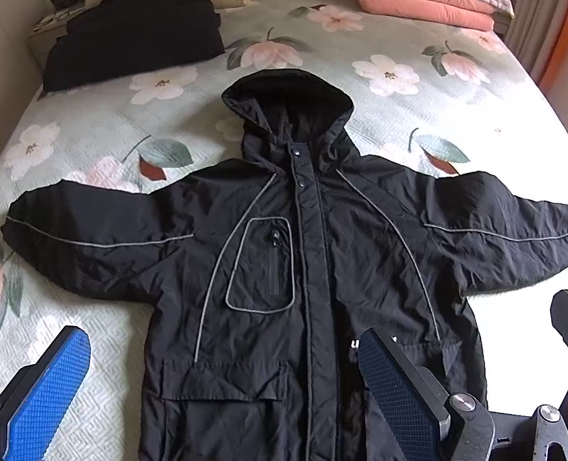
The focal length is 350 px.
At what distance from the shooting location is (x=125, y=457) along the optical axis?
407 mm

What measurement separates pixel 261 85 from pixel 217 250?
0.393m

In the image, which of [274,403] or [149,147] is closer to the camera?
[274,403]

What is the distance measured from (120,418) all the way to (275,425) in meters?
0.242

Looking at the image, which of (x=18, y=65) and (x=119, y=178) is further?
(x=18, y=65)

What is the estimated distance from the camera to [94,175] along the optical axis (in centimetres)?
67.6

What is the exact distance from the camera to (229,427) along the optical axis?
16.84 inches

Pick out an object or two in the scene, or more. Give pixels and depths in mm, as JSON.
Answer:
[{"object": "folded black garment", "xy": [139, 29], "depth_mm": 826}, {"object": "black hooded jacket", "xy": [318, 269], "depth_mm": 563}]

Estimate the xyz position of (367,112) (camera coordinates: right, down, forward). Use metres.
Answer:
(0.209, -0.279, 0.783)

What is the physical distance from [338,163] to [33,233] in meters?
0.616

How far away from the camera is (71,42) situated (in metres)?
0.798

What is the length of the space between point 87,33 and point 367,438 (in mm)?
1216

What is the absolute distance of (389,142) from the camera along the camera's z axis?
2.405 ft

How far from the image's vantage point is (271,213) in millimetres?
615

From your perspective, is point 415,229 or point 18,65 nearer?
point 415,229

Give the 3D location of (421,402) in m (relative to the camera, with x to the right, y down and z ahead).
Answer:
(0.038, 0.045, 0.079)

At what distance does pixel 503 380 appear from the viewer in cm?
48.3

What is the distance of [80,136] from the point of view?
742 mm
